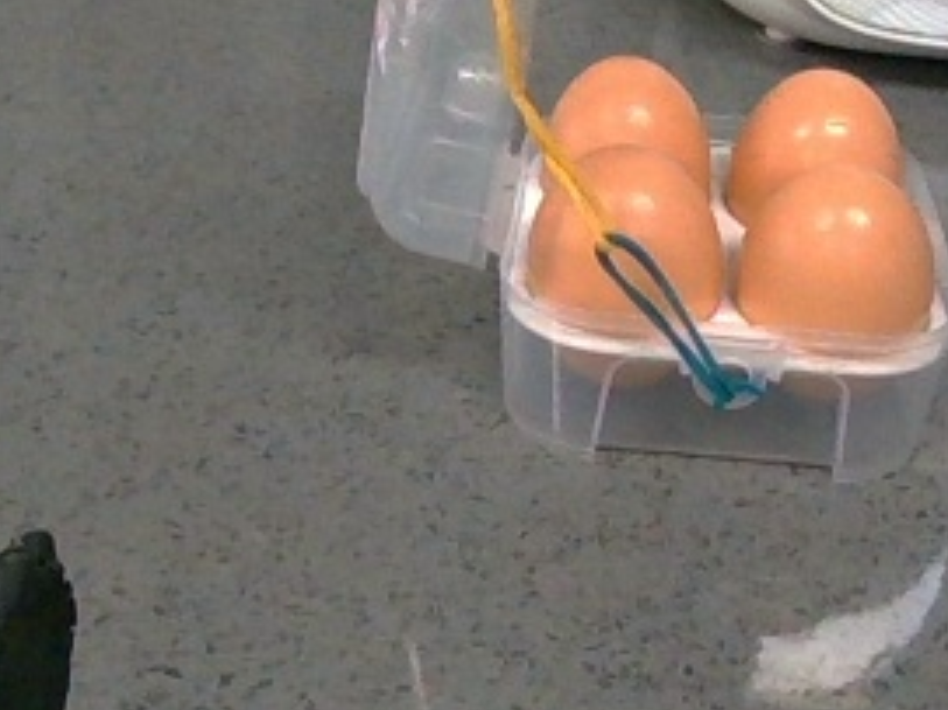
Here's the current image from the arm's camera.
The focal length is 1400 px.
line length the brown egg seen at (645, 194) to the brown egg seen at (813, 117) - 0.06 metres
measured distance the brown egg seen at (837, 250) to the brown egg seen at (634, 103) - 0.06 metres
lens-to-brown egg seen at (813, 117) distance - 0.33 metres
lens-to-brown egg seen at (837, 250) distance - 0.29 metres
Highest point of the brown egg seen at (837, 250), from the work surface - 0.06 metres
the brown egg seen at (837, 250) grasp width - 0.04 metres
